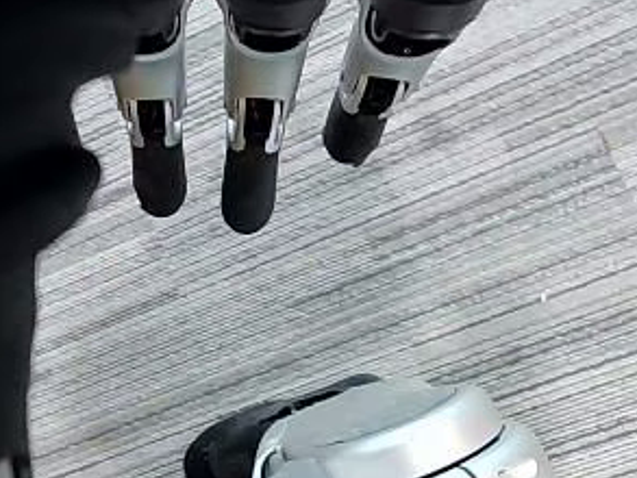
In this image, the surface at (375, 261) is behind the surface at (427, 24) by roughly 430 mm.
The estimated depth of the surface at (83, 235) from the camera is 572 mm.
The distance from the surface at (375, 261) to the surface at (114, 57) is 498 mm.
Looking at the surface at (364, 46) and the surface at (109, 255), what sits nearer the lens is the surface at (364, 46).
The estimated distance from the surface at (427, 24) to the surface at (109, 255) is 495 mm.
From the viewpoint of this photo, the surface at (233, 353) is 543 mm away.
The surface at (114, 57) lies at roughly 55 mm from the camera.
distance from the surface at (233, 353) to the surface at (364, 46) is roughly 434 mm
